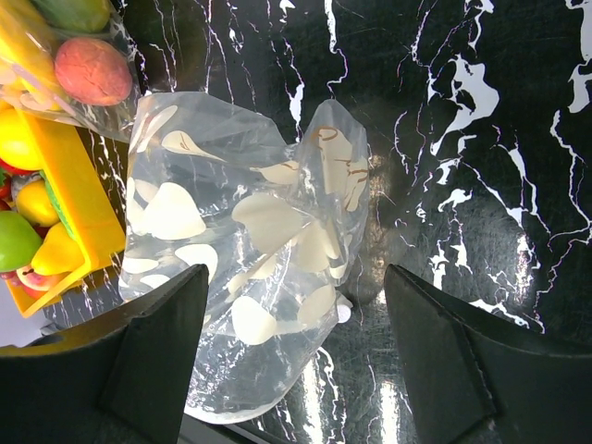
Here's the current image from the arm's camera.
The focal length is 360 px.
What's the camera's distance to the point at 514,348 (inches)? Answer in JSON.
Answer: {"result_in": 2.5}
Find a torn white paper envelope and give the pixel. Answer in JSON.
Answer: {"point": null}
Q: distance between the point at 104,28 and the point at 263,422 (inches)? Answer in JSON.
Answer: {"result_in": 18.1}
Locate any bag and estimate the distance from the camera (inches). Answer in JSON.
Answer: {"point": [250, 278], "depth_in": 6.9}
